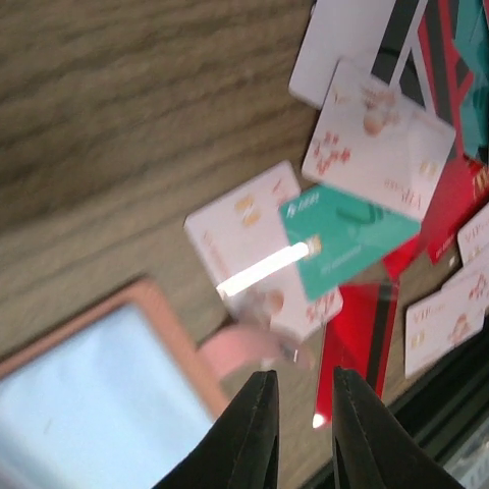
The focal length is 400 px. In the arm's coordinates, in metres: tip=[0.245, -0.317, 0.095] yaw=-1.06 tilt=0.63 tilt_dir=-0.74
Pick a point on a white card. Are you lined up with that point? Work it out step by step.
White card: pixel (377, 148)
Going straight down, the gripper lands at: (186, 291)
Offset right in the picture ~ 0.100 m
Offset up in the picture ~ 0.055 m
Picture right, in the arm's axes = (cos(yaw), sin(yaw)) = (cos(-1.06), sin(-1.06)) = (0.489, -0.872)
Picture up, in the arm's axes = (-sin(yaw), cos(yaw)) = (0.872, 0.489)
Move = offset right * picture right + offset up * picture up = 0.100 * (0.489, -0.872) + 0.055 * (0.872, 0.489) = (0.097, -0.060) m
Goal = tip + move = (0.245, -0.317) + (0.097, -0.060) = (0.342, -0.377) m
Length of the move = sqrt(0.097**2 + (-0.060)**2) = 0.114 m
Lined up (within 0.02 m)? 0.114 >= 0.02, so no
